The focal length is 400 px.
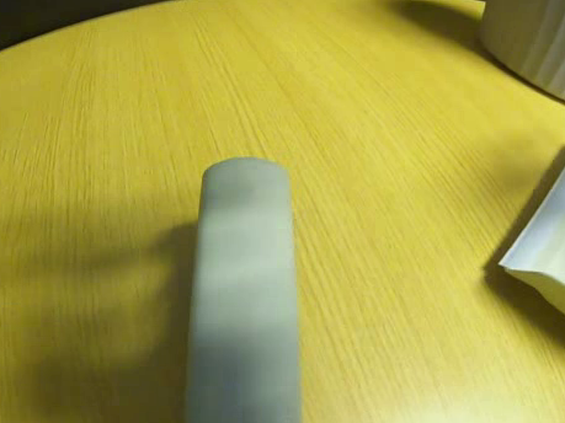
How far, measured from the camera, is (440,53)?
1.123ft

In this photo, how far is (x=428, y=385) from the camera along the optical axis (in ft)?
0.523

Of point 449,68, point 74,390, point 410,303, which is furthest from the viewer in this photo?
point 449,68

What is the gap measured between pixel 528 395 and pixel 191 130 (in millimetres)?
268

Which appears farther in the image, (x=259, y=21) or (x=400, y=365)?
(x=259, y=21)

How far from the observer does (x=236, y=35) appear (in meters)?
0.338

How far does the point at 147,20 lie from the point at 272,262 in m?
0.387

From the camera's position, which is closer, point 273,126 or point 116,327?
point 116,327

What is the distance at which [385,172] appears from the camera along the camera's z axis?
236 mm

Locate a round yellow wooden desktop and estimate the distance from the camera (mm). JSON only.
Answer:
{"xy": [41, 241], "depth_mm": 197}

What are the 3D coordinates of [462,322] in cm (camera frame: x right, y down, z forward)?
(9.4, 6.0, 18.0)

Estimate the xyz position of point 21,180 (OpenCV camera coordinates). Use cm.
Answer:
(-17.4, -3.3, 22.6)

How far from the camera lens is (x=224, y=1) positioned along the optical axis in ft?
1.299

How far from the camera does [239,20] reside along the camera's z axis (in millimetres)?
361

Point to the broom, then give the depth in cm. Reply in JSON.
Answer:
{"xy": [244, 327], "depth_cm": 10.4}

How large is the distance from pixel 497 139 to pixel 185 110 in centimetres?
23.0

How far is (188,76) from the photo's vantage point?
29.2cm

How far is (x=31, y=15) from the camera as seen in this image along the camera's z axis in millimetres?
338

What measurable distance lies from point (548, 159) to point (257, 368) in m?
0.294
